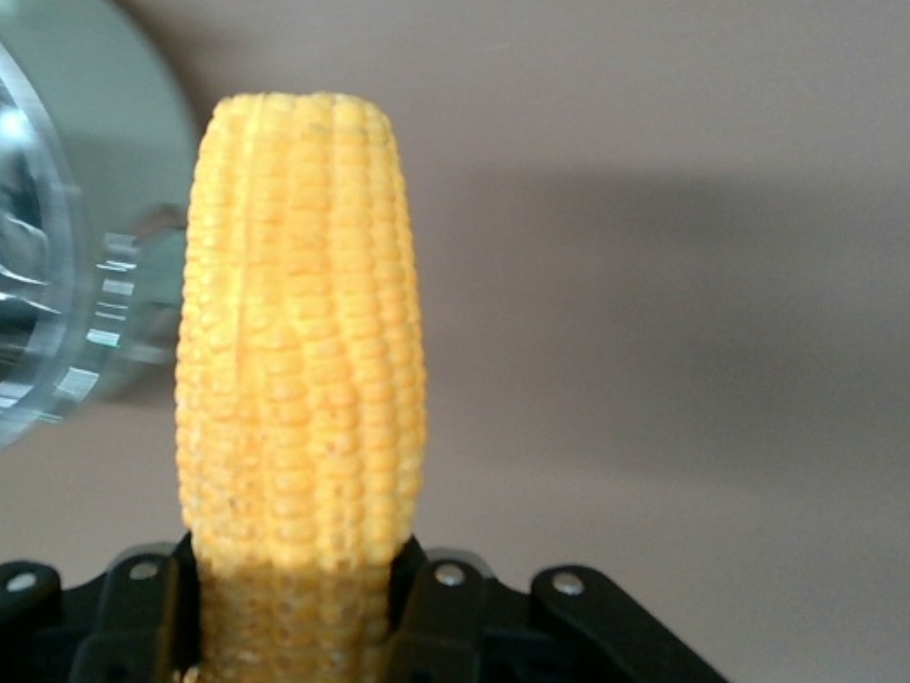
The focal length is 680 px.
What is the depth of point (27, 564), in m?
0.115
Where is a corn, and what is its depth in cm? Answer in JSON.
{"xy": [300, 349], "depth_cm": 11.7}
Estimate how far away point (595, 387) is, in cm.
38.1
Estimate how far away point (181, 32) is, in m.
0.368
